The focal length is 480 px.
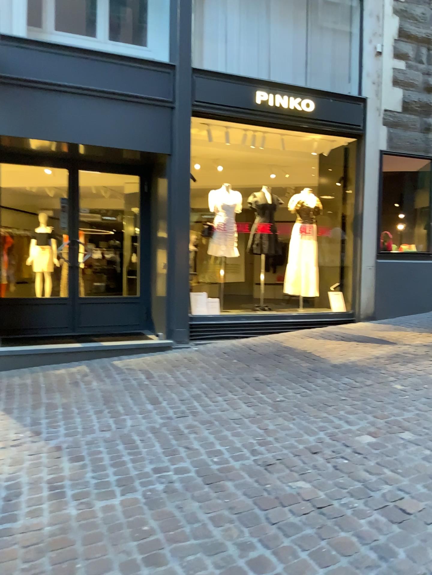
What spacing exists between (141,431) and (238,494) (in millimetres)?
1025

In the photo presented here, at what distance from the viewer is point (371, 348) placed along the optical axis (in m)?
4.95

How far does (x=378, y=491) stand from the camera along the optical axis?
214 cm

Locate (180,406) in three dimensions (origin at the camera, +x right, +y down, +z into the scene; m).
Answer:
(-0.26, 0.92, 3.52)

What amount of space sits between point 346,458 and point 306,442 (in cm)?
30

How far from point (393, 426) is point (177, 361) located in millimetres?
2536

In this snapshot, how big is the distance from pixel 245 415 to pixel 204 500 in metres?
1.15

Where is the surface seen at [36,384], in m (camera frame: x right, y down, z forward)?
(-1.58, 0.91, 4.24)

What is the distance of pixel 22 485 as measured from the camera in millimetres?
2371

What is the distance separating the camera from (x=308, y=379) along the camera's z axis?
13.3ft

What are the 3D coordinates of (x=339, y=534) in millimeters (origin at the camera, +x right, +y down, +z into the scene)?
(480, 978, 1847)

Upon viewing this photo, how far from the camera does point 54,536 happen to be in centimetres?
194

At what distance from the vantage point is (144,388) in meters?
4.02

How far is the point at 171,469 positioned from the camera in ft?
8.14

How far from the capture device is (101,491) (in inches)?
89.7

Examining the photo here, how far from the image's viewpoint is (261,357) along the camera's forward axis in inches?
195
